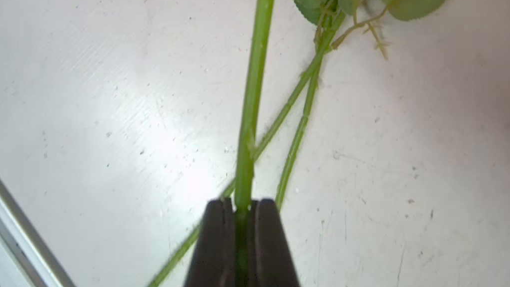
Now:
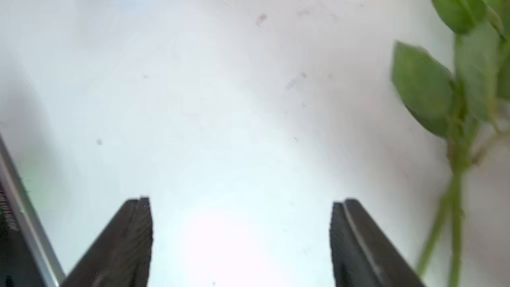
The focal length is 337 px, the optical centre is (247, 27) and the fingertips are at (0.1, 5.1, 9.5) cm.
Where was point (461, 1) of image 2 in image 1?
out of view
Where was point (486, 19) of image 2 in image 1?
out of view
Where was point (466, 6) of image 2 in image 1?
out of view
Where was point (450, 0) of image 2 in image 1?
out of view
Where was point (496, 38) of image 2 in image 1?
out of view
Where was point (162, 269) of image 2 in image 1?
[60, 124]
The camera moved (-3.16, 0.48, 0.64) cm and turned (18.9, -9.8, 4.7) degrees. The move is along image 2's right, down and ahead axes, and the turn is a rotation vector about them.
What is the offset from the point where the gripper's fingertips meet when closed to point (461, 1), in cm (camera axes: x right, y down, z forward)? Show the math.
In image 1: out of view, so can't triangulate
Estimated depth ≈ 22.7 cm
Right of the camera = (x - centre x) * depth / focal length = (461 - 247) * 22.7 / 337 = 14.4 cm
Down from the camera = (y - centre y) * depth / focal length = (1 - 27) * 22.7 / 337 = -1.8 cm
From the fingertips = (right, down, depth) - fingertips = (14.4, -1.8, 22.7) - (0.1, 5.1, 9.5) = (14.3, -6.9, 13.2) cm
Between the fingers? no
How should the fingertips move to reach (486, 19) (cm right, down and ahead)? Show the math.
In image 1: out of view, so can't triangulate
Estimated depth ≈ 21.7 cm
Right of the camera = (x - centre x) * depth / focal length = (486 - 247) * 21.7 / 337 = 15.4 cm
Down from the camera = (y - centre y) * depth / focal length = (19 - 27) * 21.7 / 337 = -0.5 cm
From the fingertips = (right, down, depth) - fingertips = (15.4, -0.5, 21.7) - (0.1, 5.1, 9.5) = (15.3, -5.6, 12.2) cm
Between the fingers? no
